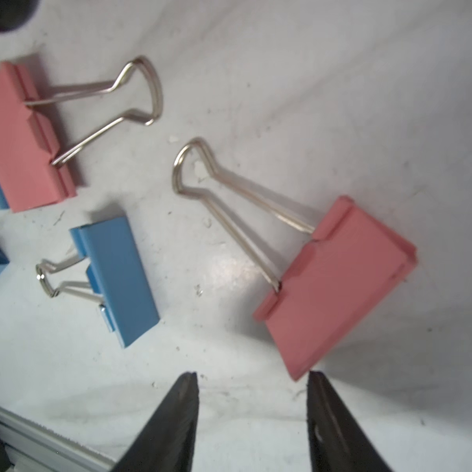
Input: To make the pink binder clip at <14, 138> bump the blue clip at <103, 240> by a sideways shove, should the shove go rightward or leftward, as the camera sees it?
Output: Rightward.
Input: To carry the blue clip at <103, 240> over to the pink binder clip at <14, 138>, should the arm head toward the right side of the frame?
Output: No.
